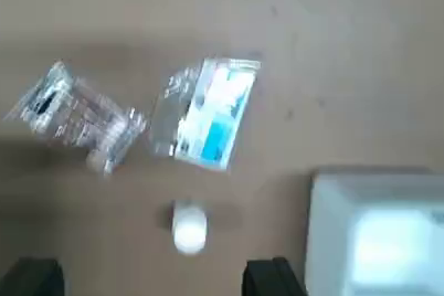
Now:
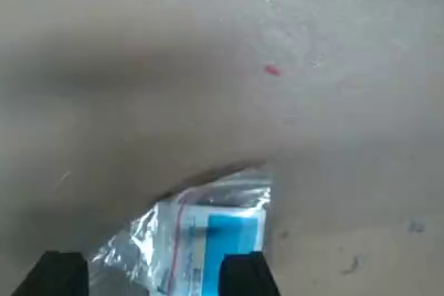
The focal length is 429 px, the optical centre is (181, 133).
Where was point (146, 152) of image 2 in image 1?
[206, 36]
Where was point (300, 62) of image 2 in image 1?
[284, 12]
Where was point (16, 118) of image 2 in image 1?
[151, 5]
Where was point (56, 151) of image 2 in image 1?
[165, 25]
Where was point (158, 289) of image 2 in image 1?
[195, 103]
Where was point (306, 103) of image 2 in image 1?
[282, 31]
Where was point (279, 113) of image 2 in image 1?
[270, 33]
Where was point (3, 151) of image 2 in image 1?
[141, 19]
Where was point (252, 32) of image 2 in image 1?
out of view
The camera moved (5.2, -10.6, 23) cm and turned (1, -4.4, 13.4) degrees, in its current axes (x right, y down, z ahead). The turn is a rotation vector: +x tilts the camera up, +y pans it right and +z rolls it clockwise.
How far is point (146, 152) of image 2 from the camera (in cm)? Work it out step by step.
Same point in image 1: (206, 36)
Lens distortion: small
Corrected for the turn = (206, 36) rotated by (-1, 4.4, -13.4) degrees = (216, 36)
Shift in y = 36 - 152 = -116 px
Pixels from centre = 36 - 133 = -97 px
Depth = (focal length * move down - pixels from centre * move ahead) / shift = (429 * (-10.6) - (-97) * 23) / (-116) = (-4547.4 - (-2231)) / (-116) = -2316.4 / (-116) = 20.0 cm
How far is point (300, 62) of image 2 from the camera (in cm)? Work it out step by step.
Same point in image 1: (284, 12)
Lens distortion: small
Corrected for the turn = (284, 12) rotated by (-1, 4.4, -13.4) degrees = (288, -7)
Shift in y = -7 - 62 = -69 px
Pixels from centre = -7 - 133 = -140 px
Depth = (focal length * move down - pixels from centre * move ahead) / shift = (429 * (-10.6) - (-140) * 23) / (-69) = (-4547.4 - (-3220)) / (-69) = -1327.4 / (-69) = 19.2 cm
